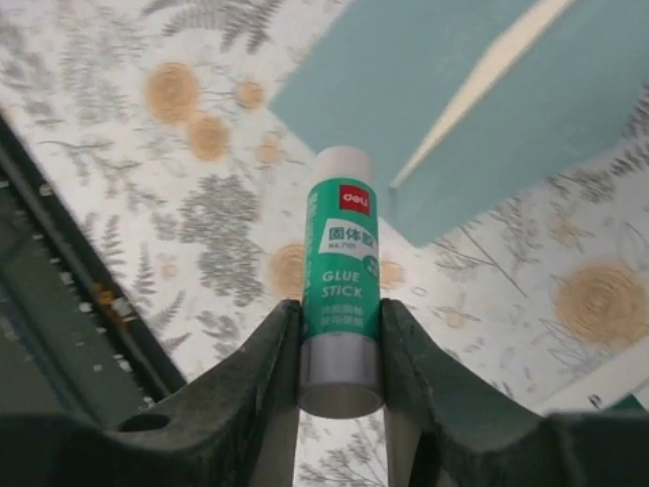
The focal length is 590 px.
The z-distance from the camera to the surface at 180,427 is 71 millimeters.
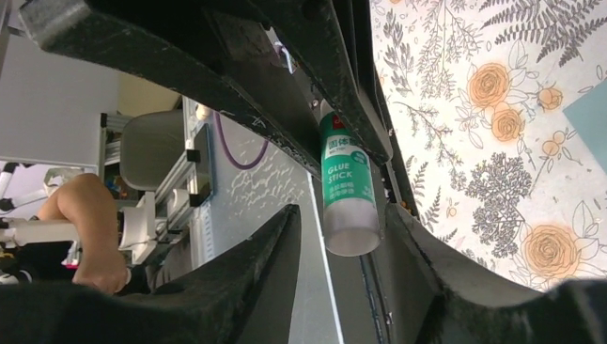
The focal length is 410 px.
The z-distance from the camera to the surface at 414,5 is 420 millimeters.
